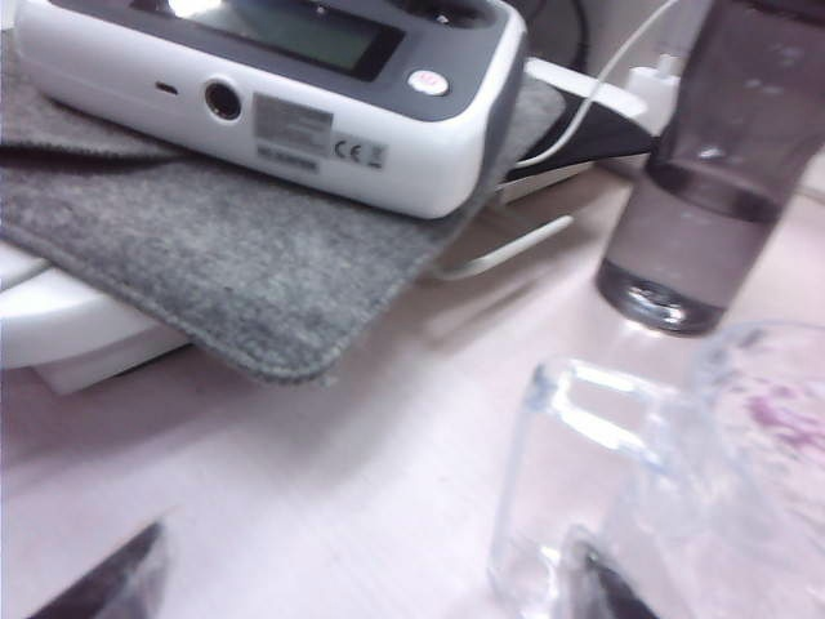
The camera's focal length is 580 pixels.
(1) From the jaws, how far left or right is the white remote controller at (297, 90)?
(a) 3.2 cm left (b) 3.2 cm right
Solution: (a)
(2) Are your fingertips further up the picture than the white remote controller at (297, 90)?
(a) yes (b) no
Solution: (b)
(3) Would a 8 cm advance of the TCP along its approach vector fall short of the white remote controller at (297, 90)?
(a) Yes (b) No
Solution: (a)
